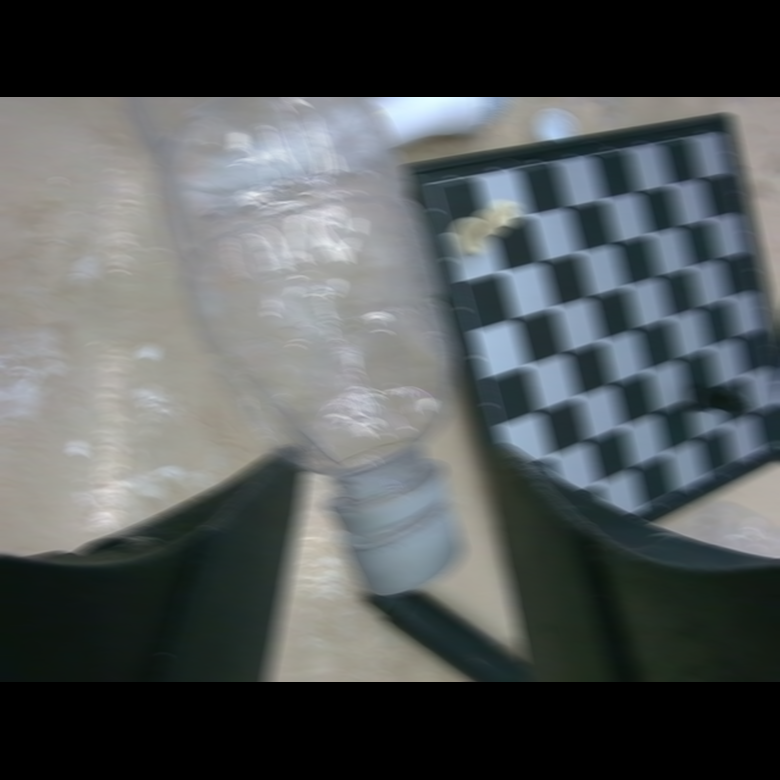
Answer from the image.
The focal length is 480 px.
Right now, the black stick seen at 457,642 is 23.7 cm from the gripper tips.
